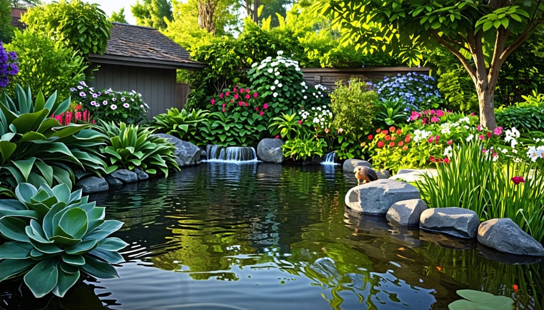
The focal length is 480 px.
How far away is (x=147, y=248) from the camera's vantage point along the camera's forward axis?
459 cm

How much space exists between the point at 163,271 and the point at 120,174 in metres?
4.93

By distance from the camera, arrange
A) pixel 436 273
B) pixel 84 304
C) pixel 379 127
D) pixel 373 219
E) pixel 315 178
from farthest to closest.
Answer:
1. pixel 379 127
2. pixel 315 178
3. pixel 373 219
4. pixel 436 273
5. pixel 84 304

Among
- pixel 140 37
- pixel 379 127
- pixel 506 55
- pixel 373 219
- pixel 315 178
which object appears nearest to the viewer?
pixel 373 219

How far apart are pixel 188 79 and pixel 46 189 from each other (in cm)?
1187

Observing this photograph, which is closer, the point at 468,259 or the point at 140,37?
the point at 468,259

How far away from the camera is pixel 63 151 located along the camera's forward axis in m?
6.28

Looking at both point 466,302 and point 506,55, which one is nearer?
point 466,302

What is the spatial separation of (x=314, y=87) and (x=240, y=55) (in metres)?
2.75

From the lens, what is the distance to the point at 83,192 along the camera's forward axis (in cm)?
738

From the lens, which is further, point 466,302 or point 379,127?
point 379,127

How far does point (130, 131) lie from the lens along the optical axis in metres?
9.20

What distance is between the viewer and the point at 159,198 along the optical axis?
712 cm

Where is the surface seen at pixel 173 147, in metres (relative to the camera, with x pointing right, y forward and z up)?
(-2.11, 10.24, 0.16)

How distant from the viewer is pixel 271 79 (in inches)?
549

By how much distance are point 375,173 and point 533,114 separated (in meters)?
5.71

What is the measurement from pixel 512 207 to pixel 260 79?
975 cm

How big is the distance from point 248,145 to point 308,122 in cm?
185

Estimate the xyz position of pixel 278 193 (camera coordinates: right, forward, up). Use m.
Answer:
(0.10, 7.57, -0.62)

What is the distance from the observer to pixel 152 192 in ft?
25.1

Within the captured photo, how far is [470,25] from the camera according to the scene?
711 cm

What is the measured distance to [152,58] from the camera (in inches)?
551

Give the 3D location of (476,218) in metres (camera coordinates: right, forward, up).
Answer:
(2.22, 5.20, -0.69)
